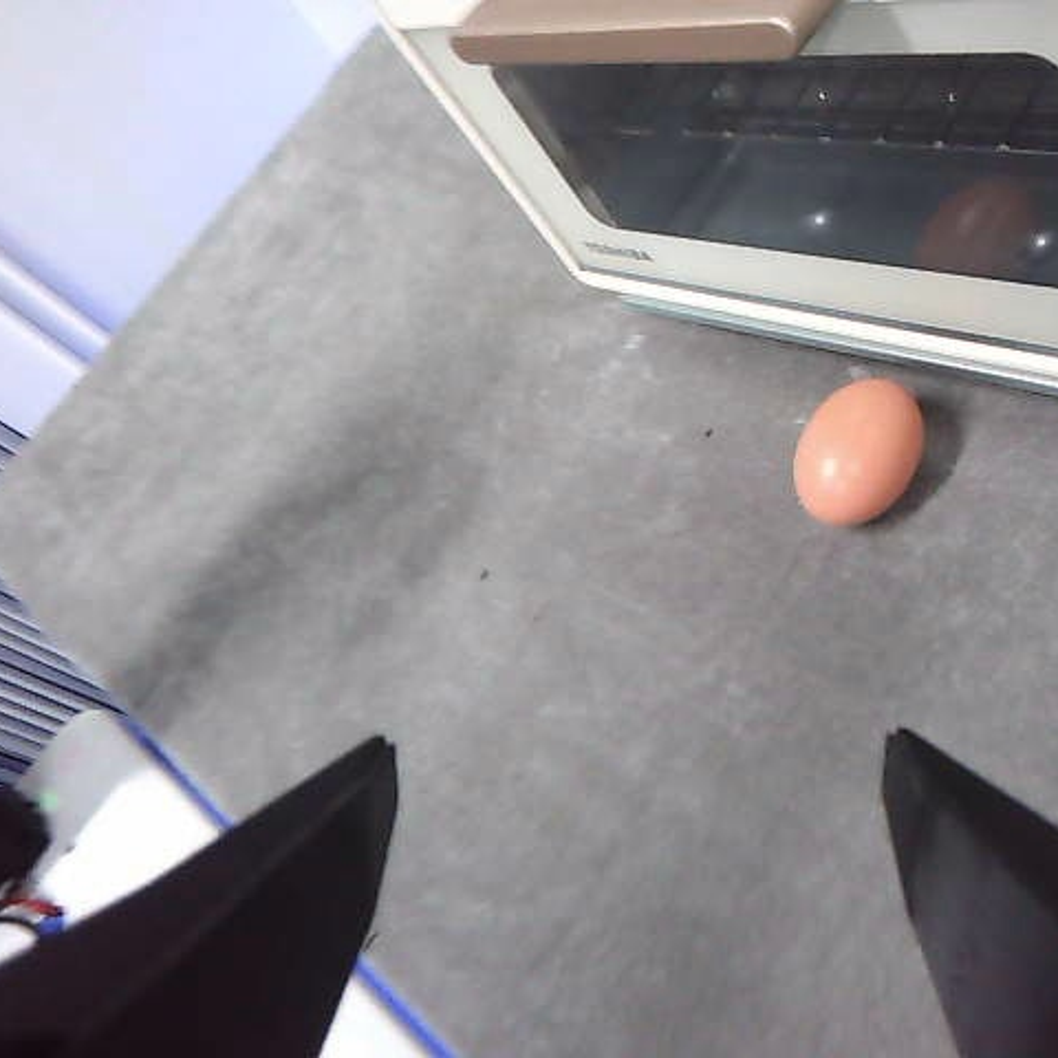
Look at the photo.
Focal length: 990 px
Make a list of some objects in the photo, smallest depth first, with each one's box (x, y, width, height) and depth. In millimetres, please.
- brown egg: [915, 176, 125, 104], 302 mm
- brown egg: [794, 379, 130, 148], 353 mm

